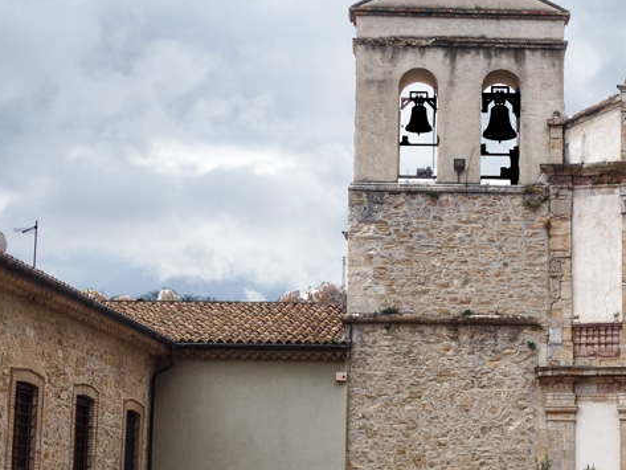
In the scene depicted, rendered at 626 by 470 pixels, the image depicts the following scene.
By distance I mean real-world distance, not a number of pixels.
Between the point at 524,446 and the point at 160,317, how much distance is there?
7.32m

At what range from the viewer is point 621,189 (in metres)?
22.1

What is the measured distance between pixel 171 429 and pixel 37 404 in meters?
5.18

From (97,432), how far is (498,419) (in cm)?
672

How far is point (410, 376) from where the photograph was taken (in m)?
22.2

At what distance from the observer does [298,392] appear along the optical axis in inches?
888

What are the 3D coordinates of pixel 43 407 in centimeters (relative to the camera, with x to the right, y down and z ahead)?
(-375, 242, 1828)

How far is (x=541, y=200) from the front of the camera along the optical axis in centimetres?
2250

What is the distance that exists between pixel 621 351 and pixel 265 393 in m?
6.32

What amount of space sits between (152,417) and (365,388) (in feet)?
12.8

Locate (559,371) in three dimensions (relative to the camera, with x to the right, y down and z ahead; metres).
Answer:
(4.21, 2.33, 21.46)

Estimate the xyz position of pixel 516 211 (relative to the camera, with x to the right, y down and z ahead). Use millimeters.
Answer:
(3633, -436, 22575)

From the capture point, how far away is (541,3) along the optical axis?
2331cm

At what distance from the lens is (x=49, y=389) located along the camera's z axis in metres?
18.6

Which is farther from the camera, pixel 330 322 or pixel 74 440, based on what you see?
pixel 330 322

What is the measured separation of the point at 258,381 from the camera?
74.8ft

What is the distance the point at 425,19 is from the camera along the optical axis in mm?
23546

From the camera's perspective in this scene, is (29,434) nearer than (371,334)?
Yes

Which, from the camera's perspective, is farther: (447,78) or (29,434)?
(447,78)

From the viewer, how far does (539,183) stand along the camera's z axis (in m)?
22.6

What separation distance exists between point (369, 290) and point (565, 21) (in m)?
6.04
